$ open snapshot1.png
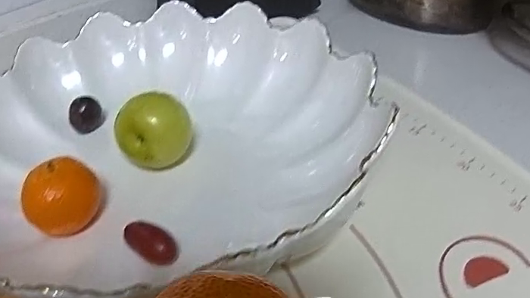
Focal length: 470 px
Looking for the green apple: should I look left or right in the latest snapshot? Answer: left
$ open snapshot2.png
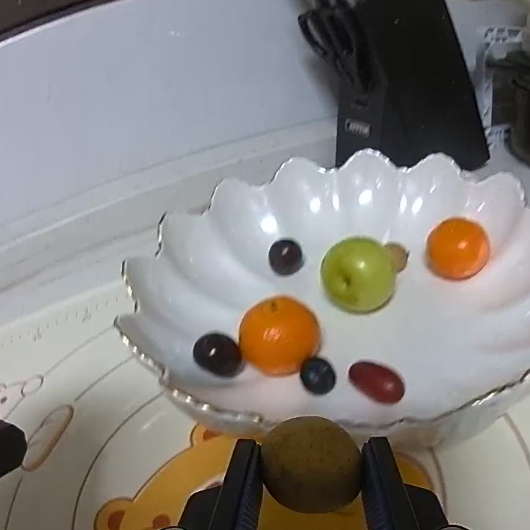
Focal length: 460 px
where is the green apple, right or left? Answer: right
